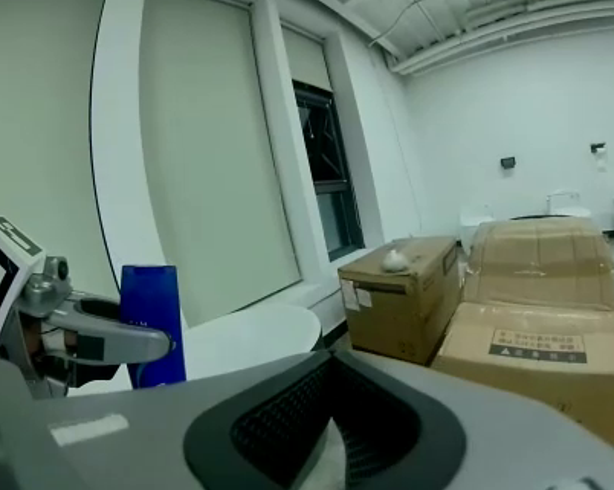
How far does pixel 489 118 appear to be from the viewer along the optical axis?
1912mm

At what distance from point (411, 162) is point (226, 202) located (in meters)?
2.097

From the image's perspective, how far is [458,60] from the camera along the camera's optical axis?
1.907 meters

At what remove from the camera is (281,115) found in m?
1.289

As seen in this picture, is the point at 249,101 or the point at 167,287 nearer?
the point at 167,287

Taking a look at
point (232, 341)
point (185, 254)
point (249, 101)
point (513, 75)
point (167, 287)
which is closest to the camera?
point (167, 287)

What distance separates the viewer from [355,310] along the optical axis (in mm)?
1168

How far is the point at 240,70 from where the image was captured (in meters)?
1.245

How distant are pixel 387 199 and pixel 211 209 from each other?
1455 mm

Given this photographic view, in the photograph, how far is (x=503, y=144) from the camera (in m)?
1.889

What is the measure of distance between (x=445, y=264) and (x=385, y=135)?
1492 millimetres

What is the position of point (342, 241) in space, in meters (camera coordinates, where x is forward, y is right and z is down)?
(2.096, 0.327, -0.028)

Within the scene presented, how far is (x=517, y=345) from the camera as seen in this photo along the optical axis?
41.5 centimetres

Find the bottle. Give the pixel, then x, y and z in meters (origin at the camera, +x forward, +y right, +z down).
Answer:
[150,312], at (0.185, -0.140, 0.059)

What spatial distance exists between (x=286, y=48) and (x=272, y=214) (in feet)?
4.527

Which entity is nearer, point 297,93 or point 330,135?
point 297,93

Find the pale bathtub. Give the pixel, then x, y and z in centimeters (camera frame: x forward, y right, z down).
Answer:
(248, 332), at (88.0, -23.5, 34.2)

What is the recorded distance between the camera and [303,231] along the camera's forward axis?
1.407m

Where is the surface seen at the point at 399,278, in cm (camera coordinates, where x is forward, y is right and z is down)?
(92.4, 38.9, 14.5)
